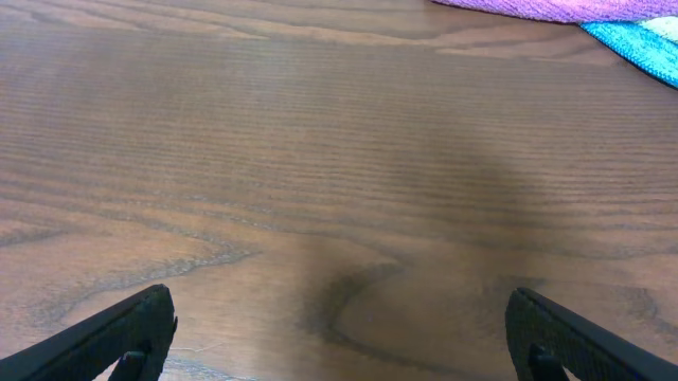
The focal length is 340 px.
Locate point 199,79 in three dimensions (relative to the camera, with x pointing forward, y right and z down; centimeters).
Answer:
(25.9, -10.3, -8.3)

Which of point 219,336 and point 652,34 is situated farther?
point 652,34

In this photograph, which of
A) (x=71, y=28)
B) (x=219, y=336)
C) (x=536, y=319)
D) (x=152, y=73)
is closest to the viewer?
(x=536, y=319)

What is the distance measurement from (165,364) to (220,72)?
0.20 m

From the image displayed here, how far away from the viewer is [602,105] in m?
0.25

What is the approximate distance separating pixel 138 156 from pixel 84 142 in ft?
0.14

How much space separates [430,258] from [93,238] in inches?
7.61

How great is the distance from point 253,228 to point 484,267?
13.3 cm

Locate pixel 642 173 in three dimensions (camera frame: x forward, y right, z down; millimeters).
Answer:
(223, 201, -10)

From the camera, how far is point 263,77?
261mm

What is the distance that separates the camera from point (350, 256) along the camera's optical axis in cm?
19.3

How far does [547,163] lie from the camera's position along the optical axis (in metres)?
0.23

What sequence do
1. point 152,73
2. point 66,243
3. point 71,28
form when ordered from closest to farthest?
1. point 66,243
2. point 152,73
3. point 71,28

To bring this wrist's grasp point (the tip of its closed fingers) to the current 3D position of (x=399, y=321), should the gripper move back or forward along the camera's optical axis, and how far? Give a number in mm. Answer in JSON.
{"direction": "forward", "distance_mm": 82}

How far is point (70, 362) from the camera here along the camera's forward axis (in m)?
0.06

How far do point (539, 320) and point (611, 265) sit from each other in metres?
0.16

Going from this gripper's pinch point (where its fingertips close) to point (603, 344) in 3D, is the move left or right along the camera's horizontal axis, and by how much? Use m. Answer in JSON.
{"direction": "right", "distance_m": 0.050}

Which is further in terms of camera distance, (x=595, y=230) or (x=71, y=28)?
(x=71, y=28)

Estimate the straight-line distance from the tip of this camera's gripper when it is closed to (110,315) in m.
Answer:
0.05

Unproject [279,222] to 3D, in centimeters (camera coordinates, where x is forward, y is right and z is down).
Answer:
(20.3, -3.3, 2.0)

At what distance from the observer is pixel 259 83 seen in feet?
0.85

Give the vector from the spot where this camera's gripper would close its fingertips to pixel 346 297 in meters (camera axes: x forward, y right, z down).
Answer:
(0.087, 0.006, 0.023)

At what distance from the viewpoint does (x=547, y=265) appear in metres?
0.19

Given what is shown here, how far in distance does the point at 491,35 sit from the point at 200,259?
285 millimetres

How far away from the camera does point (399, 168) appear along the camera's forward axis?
22.2cm

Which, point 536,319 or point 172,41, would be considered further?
point 172,41

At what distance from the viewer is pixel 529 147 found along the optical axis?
0.759ft
